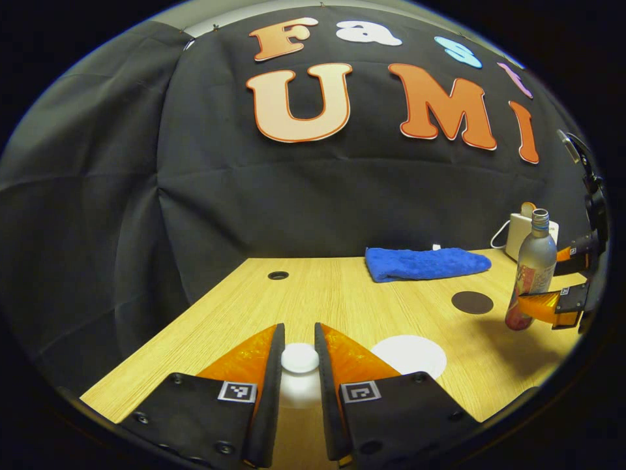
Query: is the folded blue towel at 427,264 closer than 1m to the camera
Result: Yes.
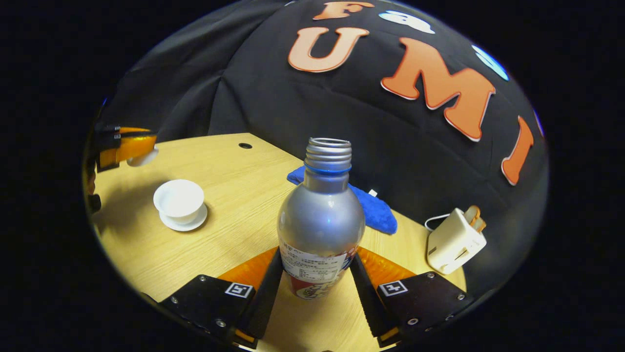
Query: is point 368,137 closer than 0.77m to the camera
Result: Yes.
